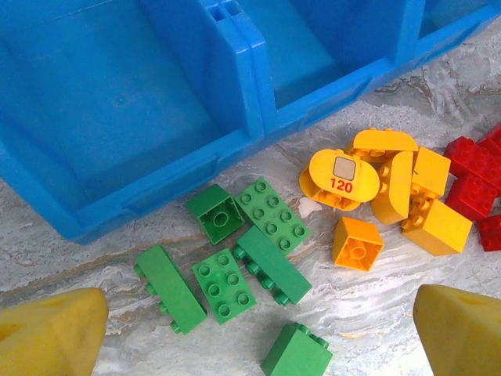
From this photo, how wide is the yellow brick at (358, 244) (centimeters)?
3.8
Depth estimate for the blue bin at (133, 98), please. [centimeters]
28.3
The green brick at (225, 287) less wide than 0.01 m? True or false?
false
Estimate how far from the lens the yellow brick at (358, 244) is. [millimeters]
253
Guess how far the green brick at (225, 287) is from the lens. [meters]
0.232
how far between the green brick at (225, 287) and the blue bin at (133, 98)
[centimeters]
18.9
